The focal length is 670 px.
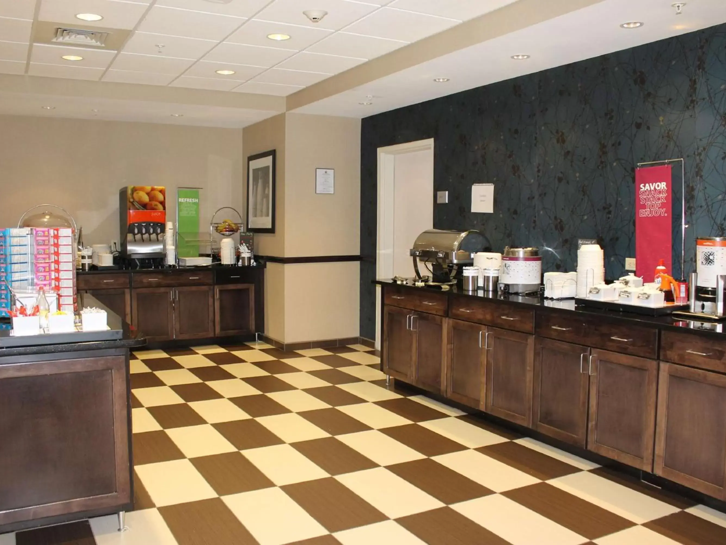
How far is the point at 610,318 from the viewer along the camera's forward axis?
3.62 meters

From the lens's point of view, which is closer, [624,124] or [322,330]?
[624,124]

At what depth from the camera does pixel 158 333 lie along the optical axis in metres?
7.00

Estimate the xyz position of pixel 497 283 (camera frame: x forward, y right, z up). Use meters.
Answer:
(4.79, 0.96, -0.08)

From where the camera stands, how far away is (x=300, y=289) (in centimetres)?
703

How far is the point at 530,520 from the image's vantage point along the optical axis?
3128mm

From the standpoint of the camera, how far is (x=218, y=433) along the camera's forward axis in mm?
4344

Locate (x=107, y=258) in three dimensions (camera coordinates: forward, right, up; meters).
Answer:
(6.89, -2.64, 0.15)

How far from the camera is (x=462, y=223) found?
5.71 metres

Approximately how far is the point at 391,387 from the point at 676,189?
2.68 m

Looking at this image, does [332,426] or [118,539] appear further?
[332,426]

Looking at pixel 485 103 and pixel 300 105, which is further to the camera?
pixel 300 105

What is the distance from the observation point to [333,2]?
3.86 metres

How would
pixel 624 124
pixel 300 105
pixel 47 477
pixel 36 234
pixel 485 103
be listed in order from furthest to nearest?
pixel 300 105 → pixel 485 103 → pixel 624 124 → pixel 36 234 → pixel 47 477

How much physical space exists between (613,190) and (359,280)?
3450 mm

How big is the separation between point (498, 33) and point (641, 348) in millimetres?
1967

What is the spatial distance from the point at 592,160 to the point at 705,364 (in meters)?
1.78

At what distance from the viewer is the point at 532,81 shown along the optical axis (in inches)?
194

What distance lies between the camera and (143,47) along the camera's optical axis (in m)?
4.86

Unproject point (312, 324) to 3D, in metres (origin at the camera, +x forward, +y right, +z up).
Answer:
(7.13, -0.54, -0.56)

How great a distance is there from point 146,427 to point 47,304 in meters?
1.69

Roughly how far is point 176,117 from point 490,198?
148 inches

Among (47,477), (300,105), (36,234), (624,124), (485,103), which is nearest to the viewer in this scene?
(47,477)
